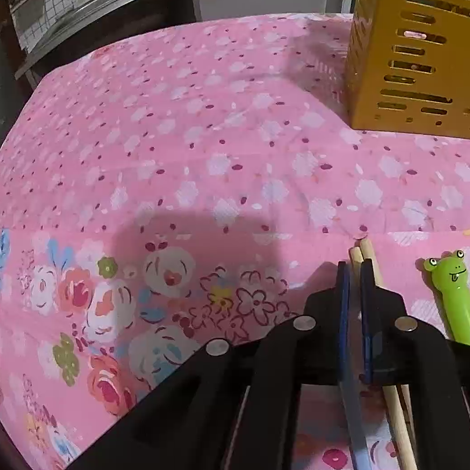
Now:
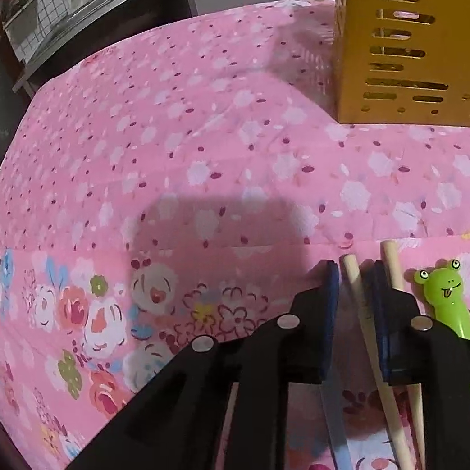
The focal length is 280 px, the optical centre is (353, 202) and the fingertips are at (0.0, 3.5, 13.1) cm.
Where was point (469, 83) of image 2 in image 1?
out of view
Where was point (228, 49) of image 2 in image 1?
[244, 54]
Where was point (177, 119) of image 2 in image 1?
[196, 114]
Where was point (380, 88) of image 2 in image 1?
[392, 99]
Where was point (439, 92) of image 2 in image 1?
[444, 105]
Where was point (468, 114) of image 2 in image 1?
[468, 127]
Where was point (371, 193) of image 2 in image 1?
[382, 192]
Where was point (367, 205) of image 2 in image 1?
[379, 202]
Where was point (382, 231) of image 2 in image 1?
[393, 225]
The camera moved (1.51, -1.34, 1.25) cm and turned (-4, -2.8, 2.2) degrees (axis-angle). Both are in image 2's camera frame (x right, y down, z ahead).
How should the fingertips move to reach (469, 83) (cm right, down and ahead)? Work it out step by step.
Same point in image 1: out of view, so can't triangulate
Estimated depth ≈ 14.6 cm
Right of the camera ≈ 6.9 cm
Down from the camera ≈ -7.1 cm
From the fingertips = (right, down, depth) - fingertips = (6.9, -7.1, 14.6) - (0.0, 3.5, 13.1) = (6.9, -10.6, 1.5) cm
If I closed now, would that point be between the fingertips? no
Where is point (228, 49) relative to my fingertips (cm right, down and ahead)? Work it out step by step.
Same point in image 1: (244, 54)
Lens distortion: too large to triangulate
Estimated depth ≈ 20.1 cm
Right of the camera ≈ -11.1 cm
Down from the camera ≈ -13.5 cm
From the fingertips = (right, down, depth) - fingertips = (-11.1, -13.5, 20.1) - (0.0, 3.5, 13.1) = (-11.1, -17.0, 7.0) cm
If I closed now, would that point be between the fingertips? no
